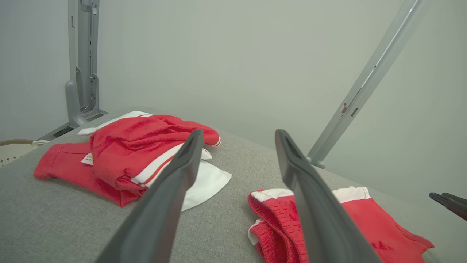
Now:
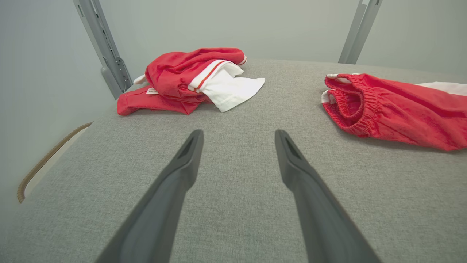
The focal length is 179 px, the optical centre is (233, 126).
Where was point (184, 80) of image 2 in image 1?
[128, 171]
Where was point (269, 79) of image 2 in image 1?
[237, 174]
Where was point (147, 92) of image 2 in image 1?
[84, 159]
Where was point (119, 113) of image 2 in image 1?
[36, 175]
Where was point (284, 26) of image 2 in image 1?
[268, 106]
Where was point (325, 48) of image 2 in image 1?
[299, 137]
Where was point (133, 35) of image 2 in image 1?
[120, 60]
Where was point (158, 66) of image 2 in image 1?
[108, 137]
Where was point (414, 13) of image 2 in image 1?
[381, 132]
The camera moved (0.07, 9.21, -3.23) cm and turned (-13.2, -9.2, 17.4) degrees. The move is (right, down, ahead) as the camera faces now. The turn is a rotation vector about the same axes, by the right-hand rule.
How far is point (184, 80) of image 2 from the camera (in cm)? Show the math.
Match in image 1: (128, 171)
Lens distortion: small
Corrected for the turn = (128, 171) rotated by (13.2, 9.2, -17.4) degrees = (177, 150)
Parallax in y = 150 − 80 = 70 px
Pixels from centre = 150 − 126 = 24 px
Depth = (focal length × move down − pixels from centre × move ahead) / parallax = (179 × 9.21 − 24 × (-3.23)) / 70 = (1648.59 − (-77.52)) / 70 = 1726.11 / 70 = 24.7 cm
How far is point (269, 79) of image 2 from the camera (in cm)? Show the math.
Match in image 1: (237, 174)
Lens distortion: small
Corrected for the turn = (237, 174) rotated by (13.2, 9.2, -17.4) degrees = (273, 125)
Parallax in y = 125 − 79 = 46 px
Pixels from centre = 125 − 126 = -1 px
Depth = (focal length × move down − pixels from centre × move ahead) / parallax = (179 × 9.21 − (-1) × (-3.23)) / 46 = (1648.59 − 3.23) / 46 = 1645.36 / 46 = 35.8 cm
